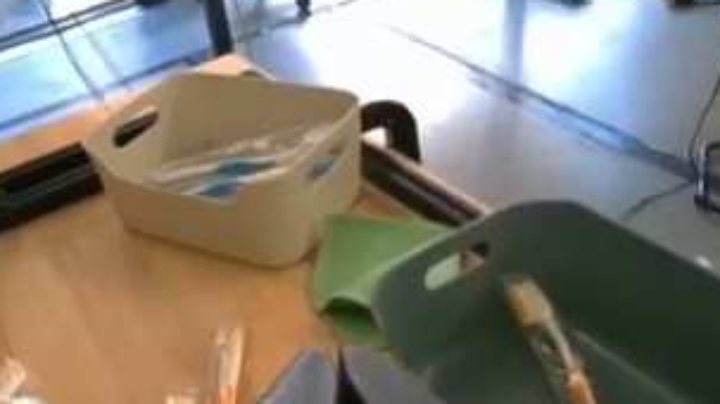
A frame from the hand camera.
Do you know how wide the white bin is?
22.2 centimetres
